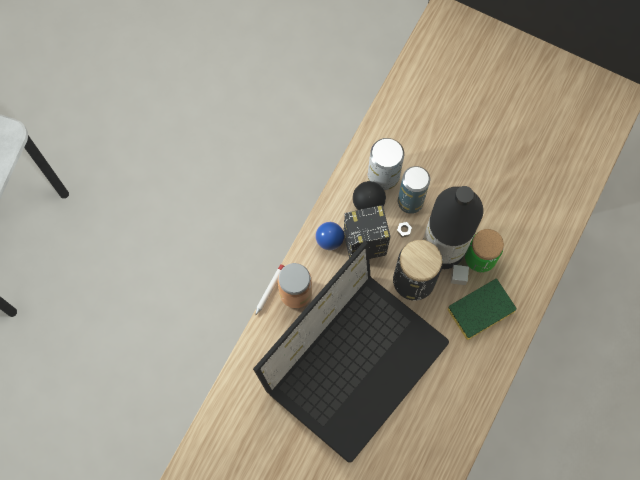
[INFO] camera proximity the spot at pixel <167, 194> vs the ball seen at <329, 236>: The ball seen at <329, 236>
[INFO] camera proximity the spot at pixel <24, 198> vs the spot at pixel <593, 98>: The spot at pixel <593, 98>
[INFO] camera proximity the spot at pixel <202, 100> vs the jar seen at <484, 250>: The jar seen at <484, 250>
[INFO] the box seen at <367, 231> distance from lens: 1.83 meters
